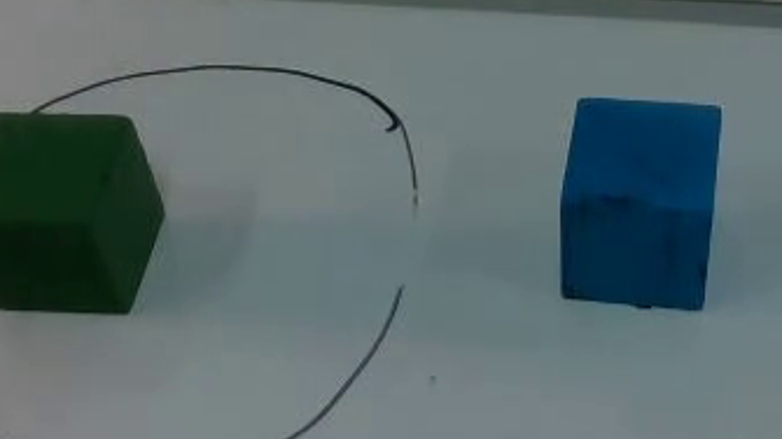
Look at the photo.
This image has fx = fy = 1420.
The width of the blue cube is 4.7 cm.
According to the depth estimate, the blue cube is 44.3 cm from the camera.
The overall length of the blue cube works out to 6.8 cm.
